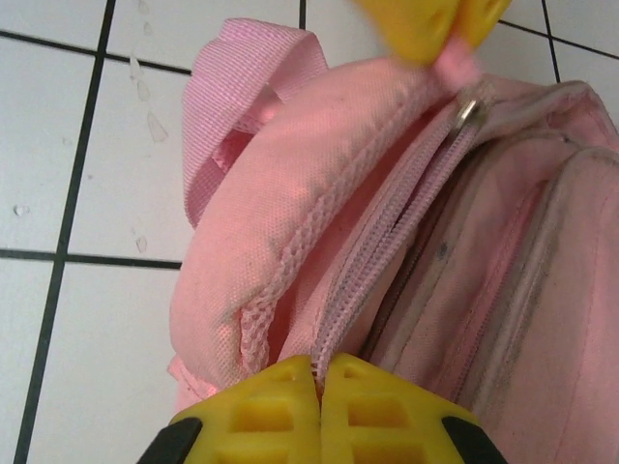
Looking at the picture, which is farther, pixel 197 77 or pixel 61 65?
pixel 61 65

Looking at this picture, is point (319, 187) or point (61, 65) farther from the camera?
point (61, 65)

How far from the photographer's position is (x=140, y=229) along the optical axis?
168 millimetres

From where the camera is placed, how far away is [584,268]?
13.9 centimetres

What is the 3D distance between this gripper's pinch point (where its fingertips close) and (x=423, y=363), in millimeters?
39

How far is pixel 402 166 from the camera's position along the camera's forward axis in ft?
0.338

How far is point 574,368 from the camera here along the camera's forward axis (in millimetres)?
127

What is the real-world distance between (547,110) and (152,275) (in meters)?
0.178

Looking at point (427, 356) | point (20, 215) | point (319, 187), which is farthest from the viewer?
point (20, 215)

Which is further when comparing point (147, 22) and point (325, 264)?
point (147, 22)

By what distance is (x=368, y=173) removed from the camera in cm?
10.2

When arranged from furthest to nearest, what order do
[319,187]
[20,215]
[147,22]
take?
1. [147,22]
2. [20,215]
3. [319,187]

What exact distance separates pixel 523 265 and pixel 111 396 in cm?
16.2

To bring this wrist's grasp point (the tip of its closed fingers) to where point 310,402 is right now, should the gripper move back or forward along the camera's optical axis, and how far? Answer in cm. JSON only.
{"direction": "back", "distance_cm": 2.5}

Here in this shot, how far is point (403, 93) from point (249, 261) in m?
0.063

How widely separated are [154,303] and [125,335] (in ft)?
0.055

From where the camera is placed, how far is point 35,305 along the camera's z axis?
14.9 cm

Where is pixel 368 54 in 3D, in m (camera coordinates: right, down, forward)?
(0.036, -0.111, 0.233)

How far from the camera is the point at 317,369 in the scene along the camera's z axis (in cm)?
8.2

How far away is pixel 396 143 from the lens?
4.35 inches

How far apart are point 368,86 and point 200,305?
0.245 feet

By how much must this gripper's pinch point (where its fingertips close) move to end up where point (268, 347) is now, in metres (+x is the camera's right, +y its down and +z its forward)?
(-0.012, -0.006, 0.003)

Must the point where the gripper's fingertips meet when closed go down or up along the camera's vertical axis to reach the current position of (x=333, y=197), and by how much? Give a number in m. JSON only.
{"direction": "up", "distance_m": 0.044}

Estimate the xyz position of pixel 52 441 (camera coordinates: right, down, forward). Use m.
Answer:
(-0.095, 0.076, 0.140)

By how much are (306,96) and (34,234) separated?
0.413 ft

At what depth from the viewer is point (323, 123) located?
10.3cm

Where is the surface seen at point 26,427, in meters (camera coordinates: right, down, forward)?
(-0.103, 0.070, 0.139)
